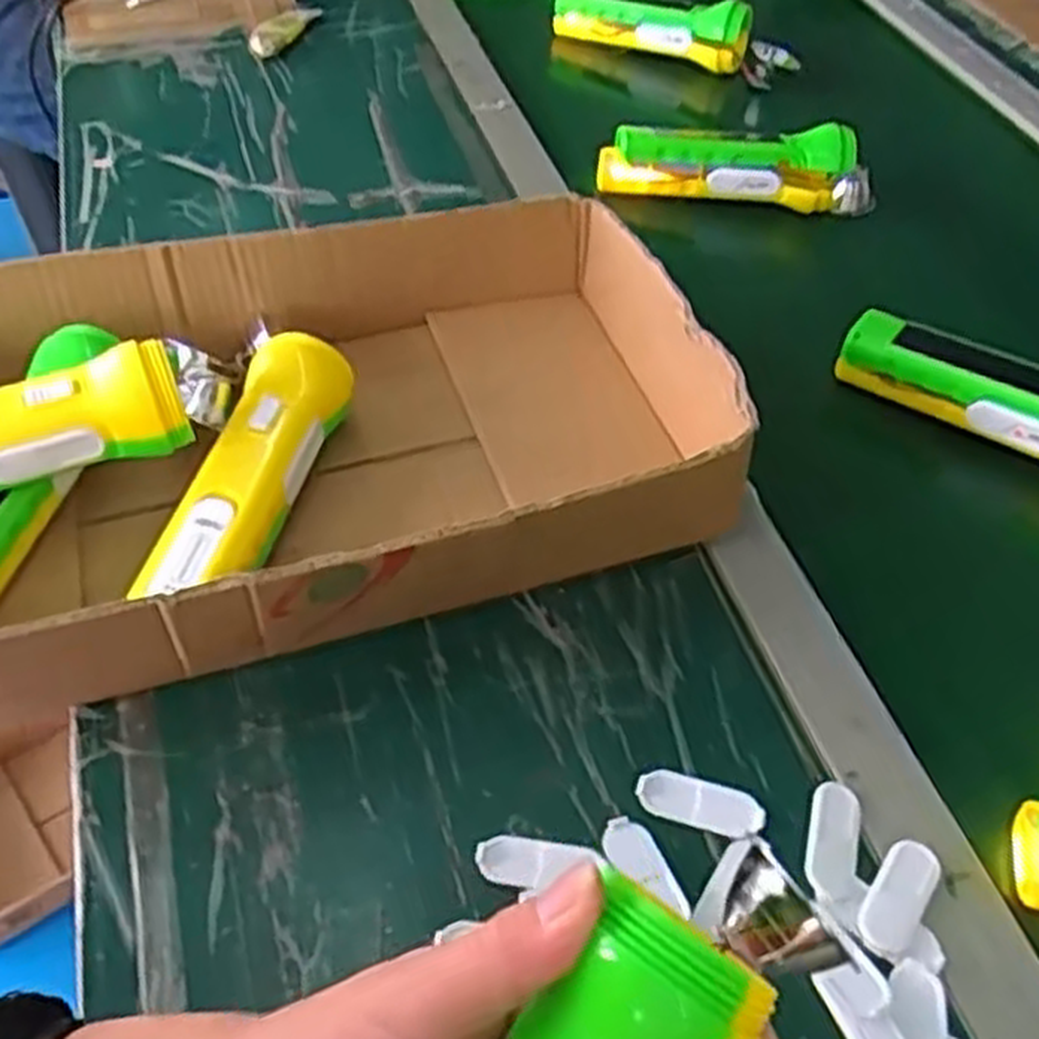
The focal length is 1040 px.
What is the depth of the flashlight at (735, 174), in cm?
74.0
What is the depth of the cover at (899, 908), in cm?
39.7
